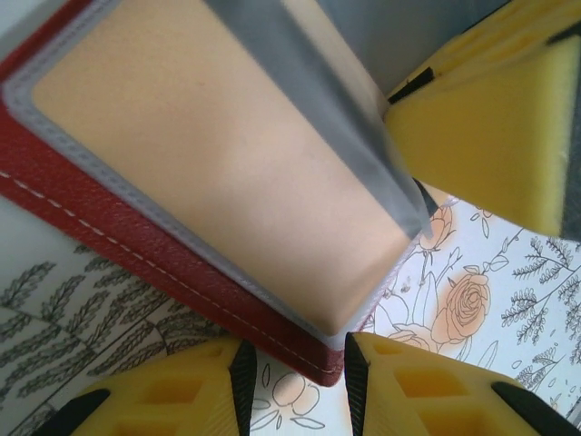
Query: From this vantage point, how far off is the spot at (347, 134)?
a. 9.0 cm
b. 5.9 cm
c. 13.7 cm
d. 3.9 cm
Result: a
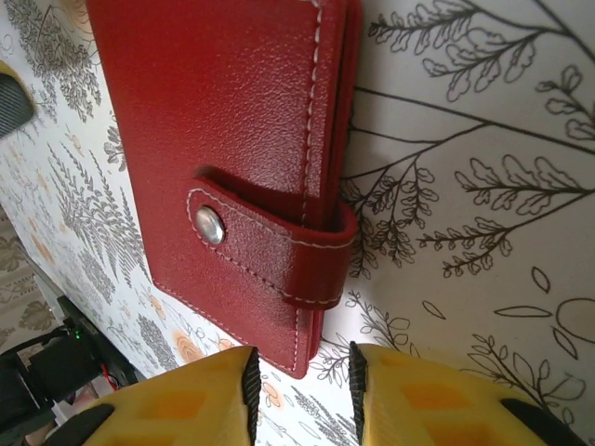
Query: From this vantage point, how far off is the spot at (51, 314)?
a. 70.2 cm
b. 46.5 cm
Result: a
